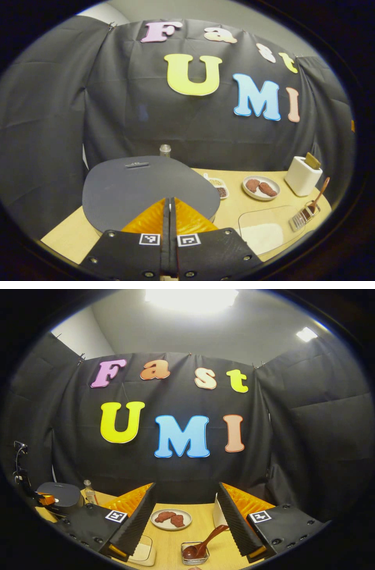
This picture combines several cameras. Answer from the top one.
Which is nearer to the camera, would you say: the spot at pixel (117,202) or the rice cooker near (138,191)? the spot at pixel (117,202)
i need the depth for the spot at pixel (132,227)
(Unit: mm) 73 mm
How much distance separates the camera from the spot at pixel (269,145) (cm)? 69.0 cm
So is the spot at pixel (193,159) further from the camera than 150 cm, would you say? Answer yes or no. no
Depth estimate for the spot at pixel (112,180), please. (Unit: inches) 7.3 in
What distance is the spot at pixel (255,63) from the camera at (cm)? 58.5 cm
